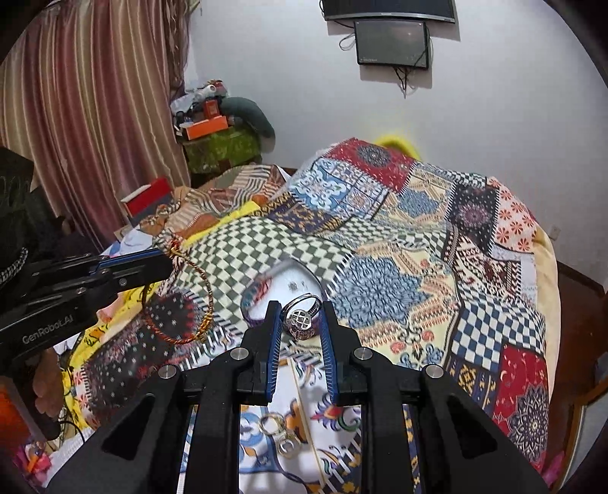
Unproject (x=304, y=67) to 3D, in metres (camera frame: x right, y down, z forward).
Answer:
(0.053, -1.157, 1.153)

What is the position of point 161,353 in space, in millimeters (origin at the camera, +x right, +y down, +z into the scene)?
(-163, 124, 232)

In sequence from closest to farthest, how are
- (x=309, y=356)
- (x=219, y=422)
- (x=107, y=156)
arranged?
(x=219, y=422)
(x=309, y=356)
(x=107, y=156)

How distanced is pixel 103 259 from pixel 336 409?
0.22 m

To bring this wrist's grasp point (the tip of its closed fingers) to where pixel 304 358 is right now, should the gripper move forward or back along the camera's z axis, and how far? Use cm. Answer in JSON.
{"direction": "forward", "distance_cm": 8.2}

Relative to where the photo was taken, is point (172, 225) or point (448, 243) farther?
point (172, 225)

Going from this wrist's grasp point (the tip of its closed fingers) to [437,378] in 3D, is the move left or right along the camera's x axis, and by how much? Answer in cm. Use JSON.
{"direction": "right", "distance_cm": 4.5}

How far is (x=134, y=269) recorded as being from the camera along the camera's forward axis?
0.393ft

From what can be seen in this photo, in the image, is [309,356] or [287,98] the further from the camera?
[287,98]

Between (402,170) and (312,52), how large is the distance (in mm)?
1095

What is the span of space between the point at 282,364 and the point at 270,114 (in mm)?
1712

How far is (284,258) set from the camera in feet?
1.11

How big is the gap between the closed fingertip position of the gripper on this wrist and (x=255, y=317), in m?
0.14

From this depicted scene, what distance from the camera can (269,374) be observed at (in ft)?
0.24

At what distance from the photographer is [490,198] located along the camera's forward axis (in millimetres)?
476

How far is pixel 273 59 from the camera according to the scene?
1.20 meters

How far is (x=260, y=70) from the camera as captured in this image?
129.5 centimetres

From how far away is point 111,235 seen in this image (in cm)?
132.1

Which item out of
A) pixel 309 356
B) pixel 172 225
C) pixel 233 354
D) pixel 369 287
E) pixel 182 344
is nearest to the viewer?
pixel 233 354

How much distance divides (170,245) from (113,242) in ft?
3.62

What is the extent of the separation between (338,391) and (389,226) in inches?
17.58

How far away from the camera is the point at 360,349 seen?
0.258 ft

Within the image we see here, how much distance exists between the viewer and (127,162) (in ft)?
4.31

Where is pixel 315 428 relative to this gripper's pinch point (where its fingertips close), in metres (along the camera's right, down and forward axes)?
(0.015, 0.110, 0.024)

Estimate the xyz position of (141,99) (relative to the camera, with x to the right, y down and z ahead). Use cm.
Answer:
(-116.1, -113.8, 119.5)

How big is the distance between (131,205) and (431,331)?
1291 millimetres

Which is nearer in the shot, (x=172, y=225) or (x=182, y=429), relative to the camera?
(x=182, y=429)
